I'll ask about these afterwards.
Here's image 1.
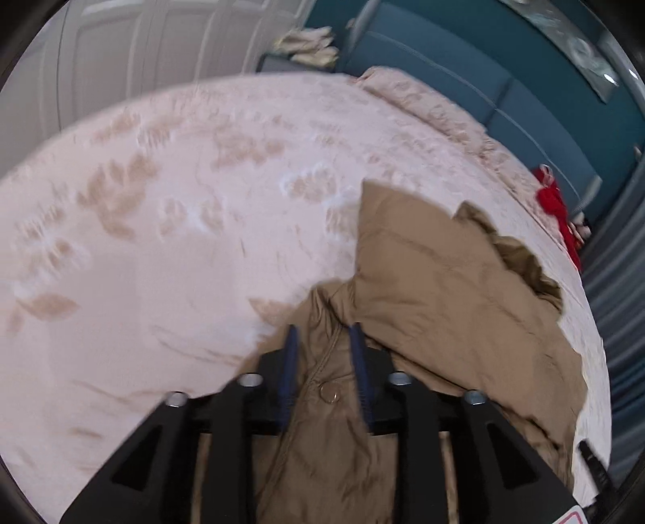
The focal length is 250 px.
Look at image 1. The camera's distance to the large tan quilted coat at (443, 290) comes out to 6 inches.
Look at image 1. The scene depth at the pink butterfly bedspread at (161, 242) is 6 inches.
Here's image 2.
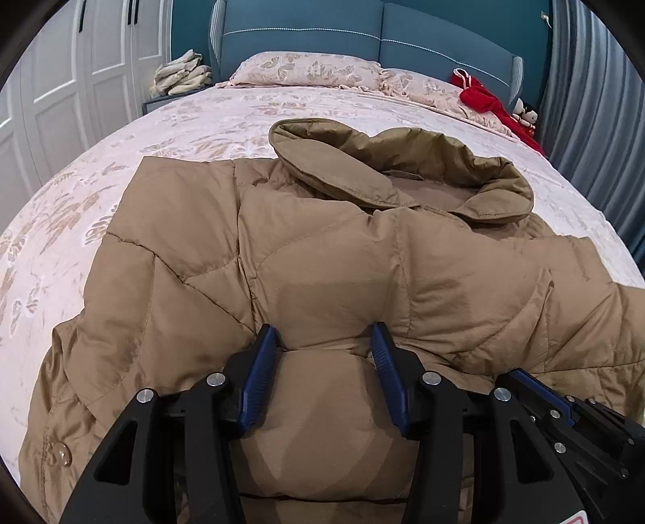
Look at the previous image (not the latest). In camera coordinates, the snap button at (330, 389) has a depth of 5 inches.
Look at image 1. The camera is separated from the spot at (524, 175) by 35 inches.
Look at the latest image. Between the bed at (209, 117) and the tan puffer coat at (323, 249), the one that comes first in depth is the tan puffer coat.
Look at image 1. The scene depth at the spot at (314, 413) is 4 inches.
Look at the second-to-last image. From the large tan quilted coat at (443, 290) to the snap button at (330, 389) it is 4 inches.
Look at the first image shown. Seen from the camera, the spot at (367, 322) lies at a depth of 6 inches.
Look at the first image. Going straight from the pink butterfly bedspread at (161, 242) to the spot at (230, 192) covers 3 inches.
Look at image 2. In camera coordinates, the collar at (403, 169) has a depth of 9 inches.
